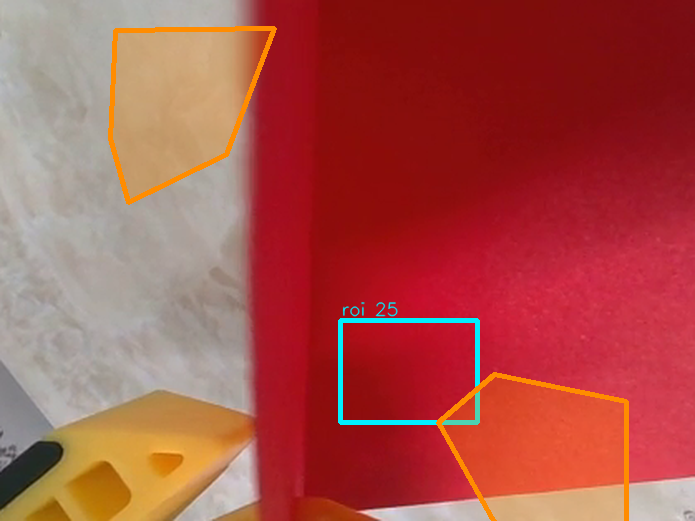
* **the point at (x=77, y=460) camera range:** 11.8 cm
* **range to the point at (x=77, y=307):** 32.2 cm
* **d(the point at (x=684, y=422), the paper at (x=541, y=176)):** 5.2 cm
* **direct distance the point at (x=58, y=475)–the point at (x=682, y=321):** 11.1 cm
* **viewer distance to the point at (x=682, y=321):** 10.6 cm
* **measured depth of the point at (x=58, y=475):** 11.6 cm
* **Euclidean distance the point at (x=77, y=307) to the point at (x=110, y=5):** 20.1 cm
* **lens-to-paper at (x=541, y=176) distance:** 10.2 cm
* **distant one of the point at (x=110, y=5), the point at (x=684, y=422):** The point at (x=110, y=5)
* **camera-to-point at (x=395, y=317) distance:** 12.8 cm
